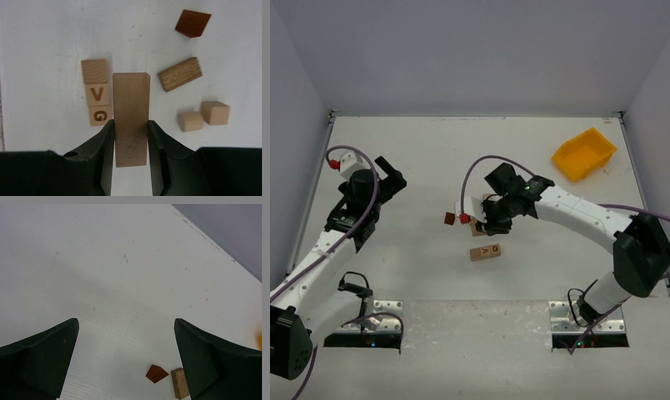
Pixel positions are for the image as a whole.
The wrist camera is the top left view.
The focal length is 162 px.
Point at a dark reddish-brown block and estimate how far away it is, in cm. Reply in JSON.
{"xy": [192, 23], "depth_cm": 21.5}
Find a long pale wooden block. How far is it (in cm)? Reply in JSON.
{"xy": [131, 110], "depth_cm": 13.5}
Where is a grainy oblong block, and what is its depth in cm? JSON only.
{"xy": [180, 74], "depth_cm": 23.1}
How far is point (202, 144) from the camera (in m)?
0.284
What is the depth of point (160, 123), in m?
0.265
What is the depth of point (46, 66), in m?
0.222
